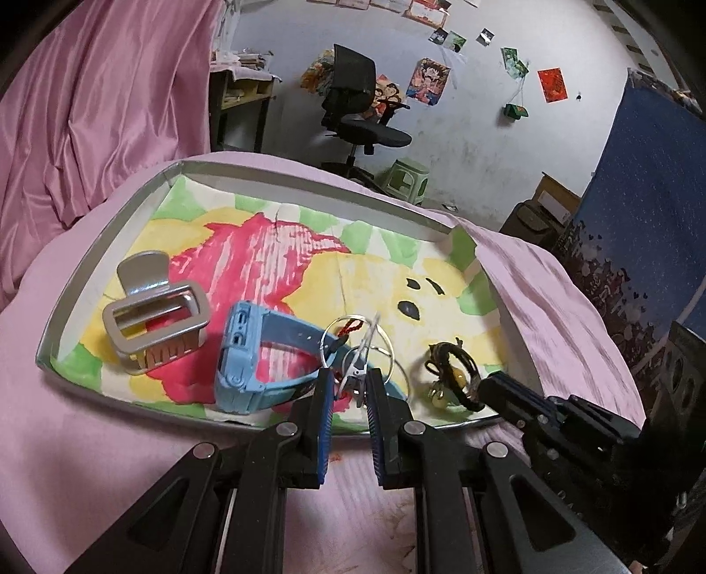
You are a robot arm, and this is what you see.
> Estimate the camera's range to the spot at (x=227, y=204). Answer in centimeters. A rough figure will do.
~24 cm
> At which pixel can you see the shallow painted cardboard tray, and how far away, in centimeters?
(x=280, y=179), 26 cm
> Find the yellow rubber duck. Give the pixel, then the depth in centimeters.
yellow rubber duck not visible
